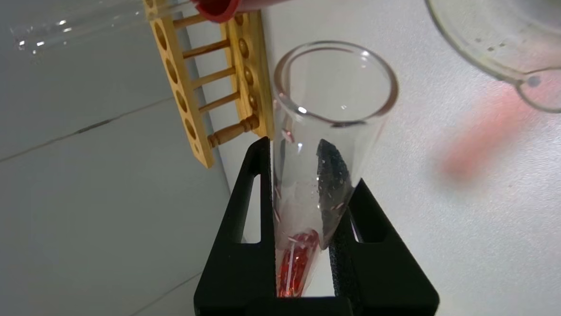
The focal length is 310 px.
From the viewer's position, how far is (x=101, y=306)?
583 millimetres

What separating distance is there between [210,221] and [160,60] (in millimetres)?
352

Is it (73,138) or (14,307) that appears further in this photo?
(14,307)

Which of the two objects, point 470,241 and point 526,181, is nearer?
point 526,181

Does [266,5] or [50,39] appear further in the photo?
[50,39]

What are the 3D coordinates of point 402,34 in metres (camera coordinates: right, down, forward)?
(0.066, -0.067, 0.169)

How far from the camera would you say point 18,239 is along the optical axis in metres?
0.447

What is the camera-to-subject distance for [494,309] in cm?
19.6

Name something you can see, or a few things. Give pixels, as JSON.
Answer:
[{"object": "red liquid", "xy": [294, 266]}]

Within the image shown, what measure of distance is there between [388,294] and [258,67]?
25.9cm

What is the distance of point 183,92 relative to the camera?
0.263 meters

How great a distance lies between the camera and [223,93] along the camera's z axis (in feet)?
1.420

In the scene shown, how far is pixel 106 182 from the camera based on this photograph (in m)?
0.492

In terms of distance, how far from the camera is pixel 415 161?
19.9 centimetres

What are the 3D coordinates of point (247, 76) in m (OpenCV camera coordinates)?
(-0.035, -0.085, 0.322)

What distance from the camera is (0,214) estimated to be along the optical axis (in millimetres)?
420

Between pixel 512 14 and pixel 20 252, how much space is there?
62.6 cm

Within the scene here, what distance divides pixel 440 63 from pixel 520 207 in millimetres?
81
